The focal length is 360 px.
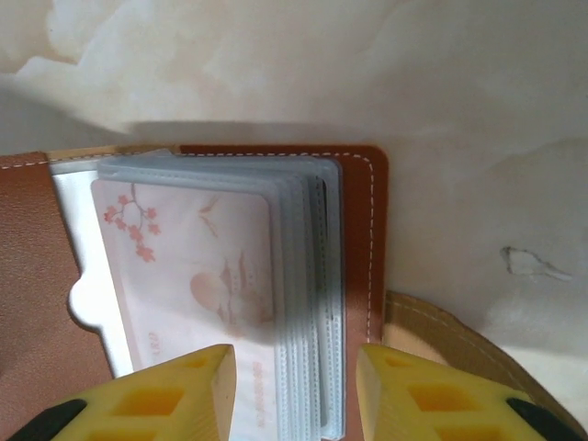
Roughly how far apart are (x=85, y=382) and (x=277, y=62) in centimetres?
13.3

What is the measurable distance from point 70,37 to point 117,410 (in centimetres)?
10.3

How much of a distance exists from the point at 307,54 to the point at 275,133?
0.02 meters

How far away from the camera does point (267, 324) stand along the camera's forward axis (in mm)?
95

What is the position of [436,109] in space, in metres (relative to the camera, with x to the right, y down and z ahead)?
(0.032, -0.026, 0.082)

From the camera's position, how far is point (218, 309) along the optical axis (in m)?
0.10

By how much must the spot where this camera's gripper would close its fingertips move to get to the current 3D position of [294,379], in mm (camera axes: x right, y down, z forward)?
(-1, 9, 10)

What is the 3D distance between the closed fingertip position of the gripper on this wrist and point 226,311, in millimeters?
23

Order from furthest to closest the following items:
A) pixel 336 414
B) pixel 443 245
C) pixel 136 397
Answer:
pixel 336 414 > pixel 443 245 > pixel 136 397

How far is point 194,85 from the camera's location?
0.321ft

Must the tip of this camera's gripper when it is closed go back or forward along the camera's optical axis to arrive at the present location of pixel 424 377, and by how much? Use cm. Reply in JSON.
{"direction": "back", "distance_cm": 2.2}

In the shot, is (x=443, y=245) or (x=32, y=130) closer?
(x=443, y=245)

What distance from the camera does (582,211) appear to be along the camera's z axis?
0.263ft

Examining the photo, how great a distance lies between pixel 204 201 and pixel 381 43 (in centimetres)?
5.5

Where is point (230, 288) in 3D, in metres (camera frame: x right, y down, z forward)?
(-0.017, 0.017, 0.095)

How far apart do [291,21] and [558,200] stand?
74mm

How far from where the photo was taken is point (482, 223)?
0.288 ft

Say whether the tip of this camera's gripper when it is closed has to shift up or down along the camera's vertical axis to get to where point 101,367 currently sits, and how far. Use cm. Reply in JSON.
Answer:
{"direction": "down", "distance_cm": 1.8}

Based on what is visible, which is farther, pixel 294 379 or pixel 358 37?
pixel 294 379

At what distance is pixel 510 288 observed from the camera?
9.1cm

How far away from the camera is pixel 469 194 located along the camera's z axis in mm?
86

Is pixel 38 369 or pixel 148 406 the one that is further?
pixel 38 369

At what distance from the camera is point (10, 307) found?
0.368ft

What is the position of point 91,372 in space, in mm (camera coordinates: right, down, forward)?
(-76, 56, 134)

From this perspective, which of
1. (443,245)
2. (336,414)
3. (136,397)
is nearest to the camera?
(136,397)

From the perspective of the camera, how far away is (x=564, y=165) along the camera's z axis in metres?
0.08

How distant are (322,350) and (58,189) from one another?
0.09m
